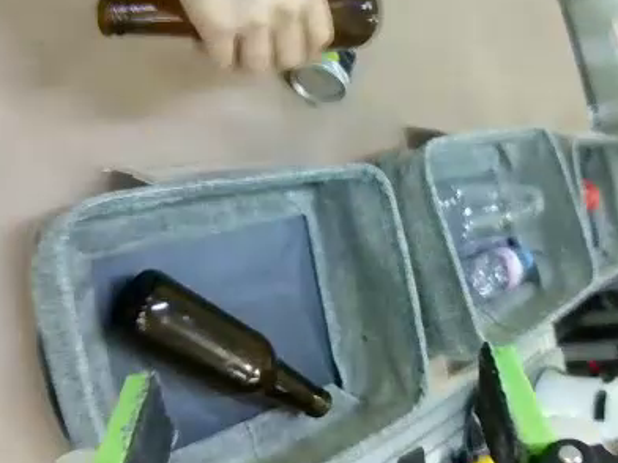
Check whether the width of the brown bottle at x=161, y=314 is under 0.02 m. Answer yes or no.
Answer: No
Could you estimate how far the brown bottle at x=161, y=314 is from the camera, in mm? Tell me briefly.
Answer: In camera coordinates, the brown bottle at x=161, y=314 has a depth of 368 mm.
